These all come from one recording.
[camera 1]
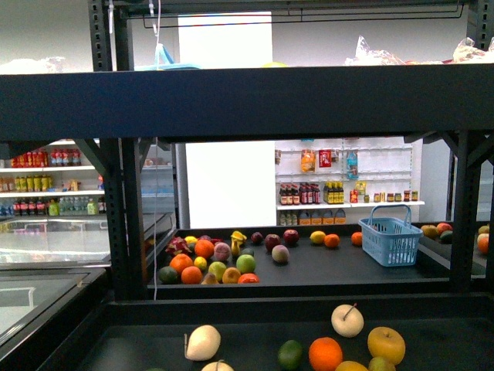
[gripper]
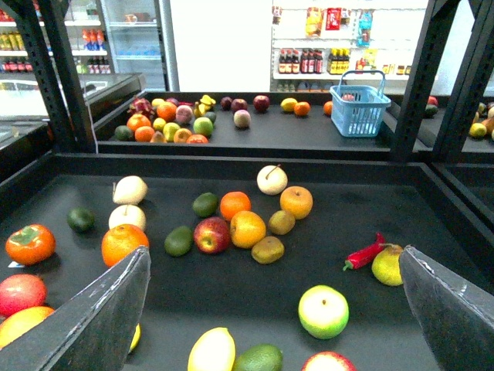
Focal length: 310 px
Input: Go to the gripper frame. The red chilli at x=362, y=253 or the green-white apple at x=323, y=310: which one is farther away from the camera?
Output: the red chilli
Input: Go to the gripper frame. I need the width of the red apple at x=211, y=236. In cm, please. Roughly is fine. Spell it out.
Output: eight centimetres
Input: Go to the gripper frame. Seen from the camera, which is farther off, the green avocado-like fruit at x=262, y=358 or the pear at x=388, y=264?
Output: the pear
